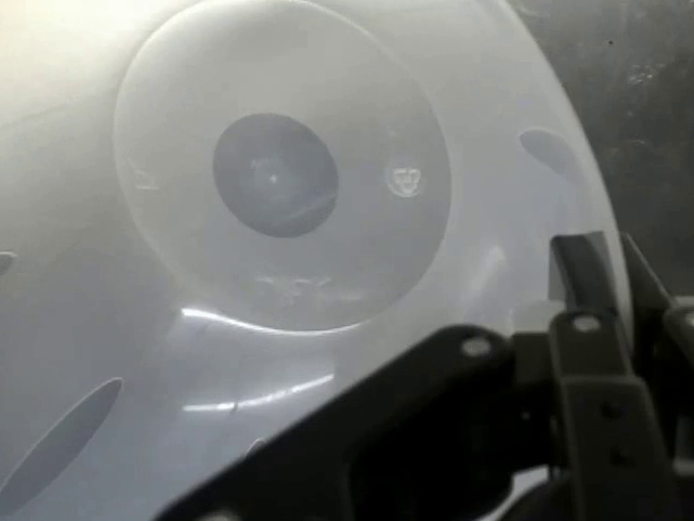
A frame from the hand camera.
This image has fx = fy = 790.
1. Does the gap between the lens and pixel 3,389 exceed 34 centimeters?
nope
2. Give the depth of the bowl at pixel 47,203 relative to the camera. (in centimetres)
~23.5 centimeters
3. Estimate the camera's range to pixel 89,326. (in centimetres)
~24.1 centimeters
4. Find the depth of pixel 689,142. (in centimetres)
~22.6 centimeters
